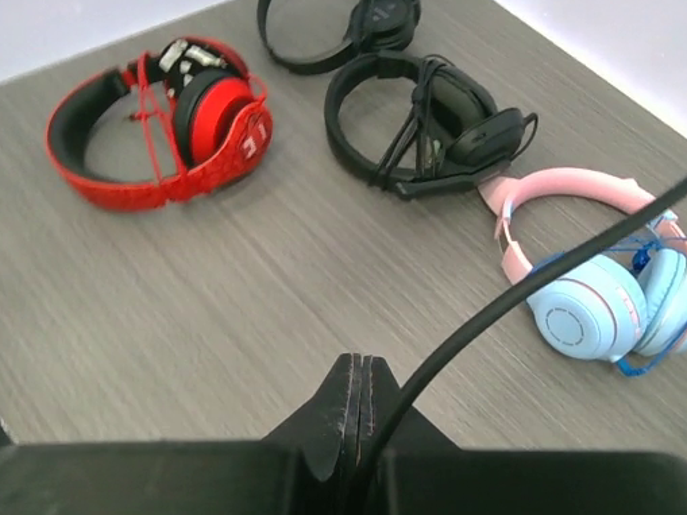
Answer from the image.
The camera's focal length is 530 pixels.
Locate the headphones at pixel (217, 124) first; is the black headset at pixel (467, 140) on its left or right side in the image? Right
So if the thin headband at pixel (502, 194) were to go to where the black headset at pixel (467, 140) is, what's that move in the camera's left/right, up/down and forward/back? 37mm left, 43mm up, 25mm back
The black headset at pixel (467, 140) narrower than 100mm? No
